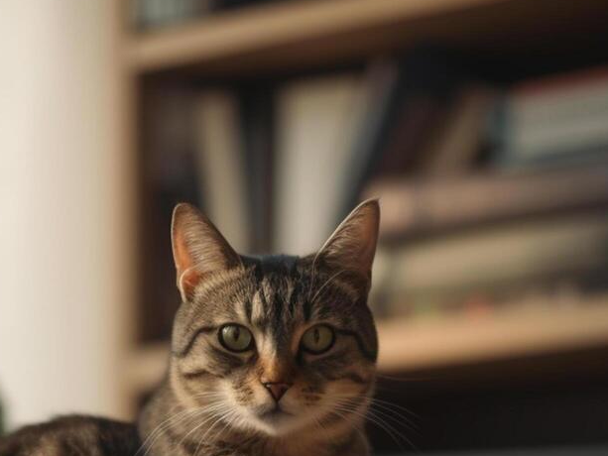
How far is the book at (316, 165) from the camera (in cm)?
181.0
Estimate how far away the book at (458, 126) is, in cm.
171.6
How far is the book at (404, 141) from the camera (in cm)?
172.9
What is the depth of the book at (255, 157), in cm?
185.3
